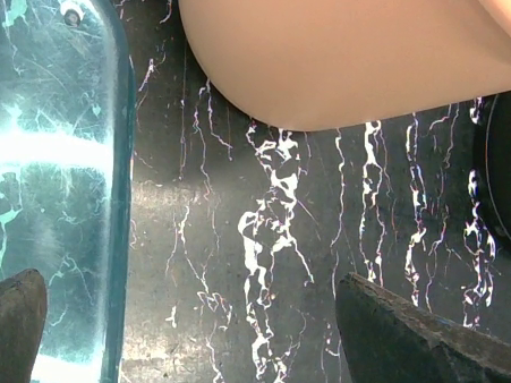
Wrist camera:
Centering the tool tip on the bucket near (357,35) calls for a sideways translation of 3.3 inches right.
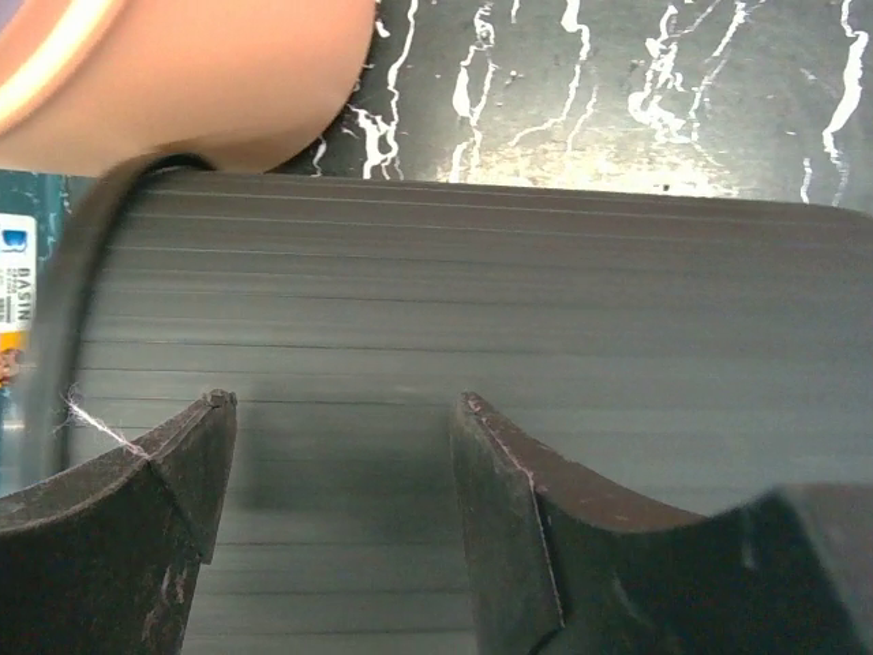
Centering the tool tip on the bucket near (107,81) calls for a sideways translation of 2.9 inches left.
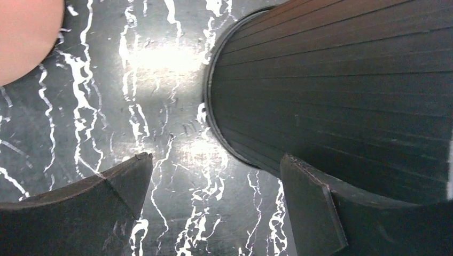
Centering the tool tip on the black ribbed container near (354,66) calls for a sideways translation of 2.9 inches right.
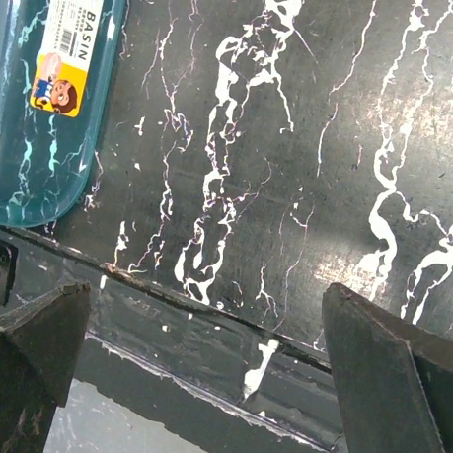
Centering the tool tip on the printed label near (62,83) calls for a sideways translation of 4.9 inches left.
